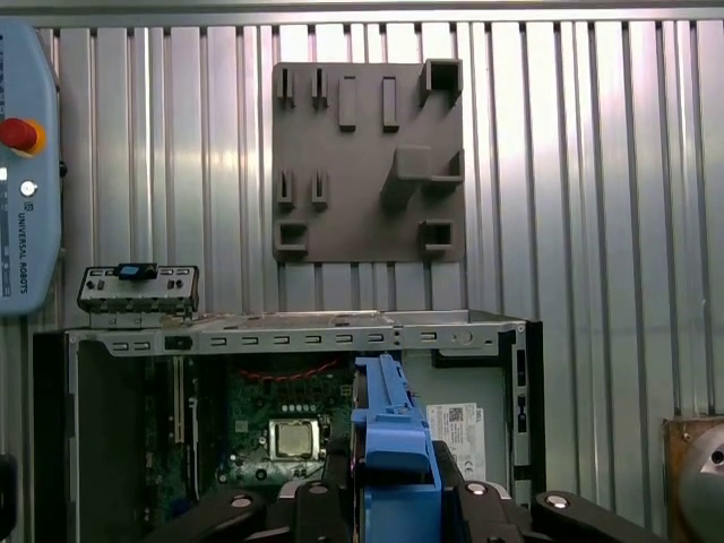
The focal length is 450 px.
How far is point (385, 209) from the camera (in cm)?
48.2
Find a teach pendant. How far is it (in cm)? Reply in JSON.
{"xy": [22, 170], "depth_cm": 43.5}
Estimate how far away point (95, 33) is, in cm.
48.8
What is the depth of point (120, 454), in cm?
39.8
